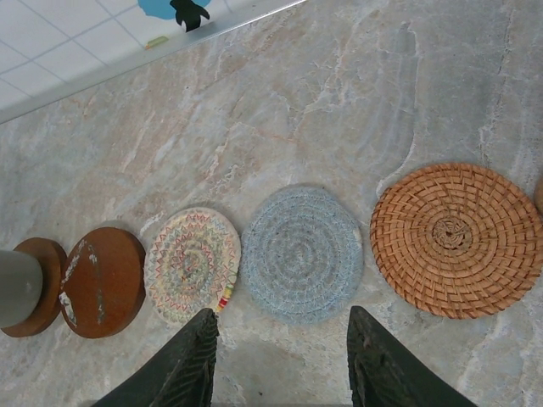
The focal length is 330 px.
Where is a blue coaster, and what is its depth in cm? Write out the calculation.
Position in the image: (301, 255)
Opposite edges: (302, 185), (302, 323)
Apparent span = 323 − 185 = 138 px
Real span ≈ 10.9 cm
Depth = focal length × real span ÷ apparent span = 330 × 10.9 ÷ 138 = 26.1 cm
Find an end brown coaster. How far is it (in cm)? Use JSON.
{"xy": [50, 270], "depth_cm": 35.8}
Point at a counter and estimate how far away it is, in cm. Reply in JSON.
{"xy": [339, 102], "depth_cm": 29.0}
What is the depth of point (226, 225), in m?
0.290
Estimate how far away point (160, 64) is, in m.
0.393
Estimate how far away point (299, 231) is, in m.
0.268
